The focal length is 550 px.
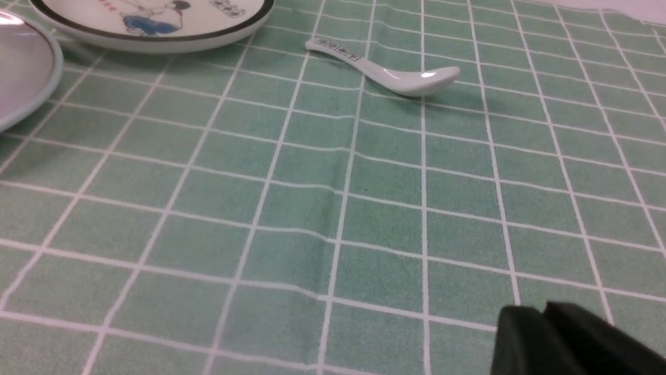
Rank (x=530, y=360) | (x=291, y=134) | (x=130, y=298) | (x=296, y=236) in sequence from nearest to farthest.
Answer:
(x=530, y=360), (x=130, y=298), (x=296, y=236), (x=291, y=134)

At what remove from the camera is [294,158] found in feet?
1.169

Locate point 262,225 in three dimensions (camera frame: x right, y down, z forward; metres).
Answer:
(-0.040, 0.022, 0.309)

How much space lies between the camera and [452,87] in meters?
0.450

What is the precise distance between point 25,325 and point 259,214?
126 mm

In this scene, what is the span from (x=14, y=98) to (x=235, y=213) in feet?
0.518

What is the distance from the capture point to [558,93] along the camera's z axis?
46.4 centimetres

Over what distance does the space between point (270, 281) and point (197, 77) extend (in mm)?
195

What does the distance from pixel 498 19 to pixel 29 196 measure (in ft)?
1.488

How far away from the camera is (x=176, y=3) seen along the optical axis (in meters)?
0.477

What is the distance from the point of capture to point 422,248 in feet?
1.026

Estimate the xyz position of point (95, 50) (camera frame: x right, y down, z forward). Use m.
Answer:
(-0.176, -0.101, 0.417)

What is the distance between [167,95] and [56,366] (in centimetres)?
20.9

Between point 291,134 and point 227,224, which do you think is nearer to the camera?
point 227,224

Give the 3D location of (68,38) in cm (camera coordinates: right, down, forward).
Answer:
(-19.9, -11.2, 42.4)

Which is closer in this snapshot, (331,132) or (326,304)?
(326,304)

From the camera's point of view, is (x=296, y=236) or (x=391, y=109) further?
(x=391, y=109)

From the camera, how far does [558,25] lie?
0.567m

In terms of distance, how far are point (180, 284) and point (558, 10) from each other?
514 mm

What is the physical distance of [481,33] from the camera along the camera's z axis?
20.93 inches

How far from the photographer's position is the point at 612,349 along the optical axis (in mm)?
95

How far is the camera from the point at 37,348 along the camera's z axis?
9.37 inches

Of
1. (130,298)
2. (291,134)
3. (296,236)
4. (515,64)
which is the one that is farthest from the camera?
(515,64)
